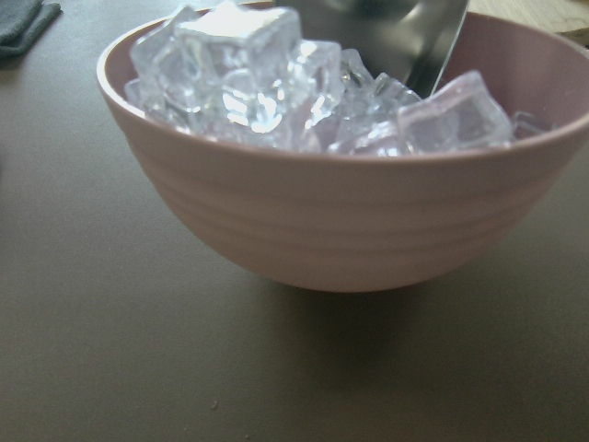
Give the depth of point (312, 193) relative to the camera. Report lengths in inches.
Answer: Around 4.7 in
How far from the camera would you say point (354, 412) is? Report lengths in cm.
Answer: Around 19.2 cm
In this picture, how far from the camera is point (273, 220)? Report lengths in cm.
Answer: Around 13.1 cm
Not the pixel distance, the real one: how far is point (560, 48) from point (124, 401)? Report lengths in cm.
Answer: Around 25.3 cm
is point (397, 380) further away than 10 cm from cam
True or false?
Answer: True
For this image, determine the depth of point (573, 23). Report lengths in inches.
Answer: Around 13.4 in
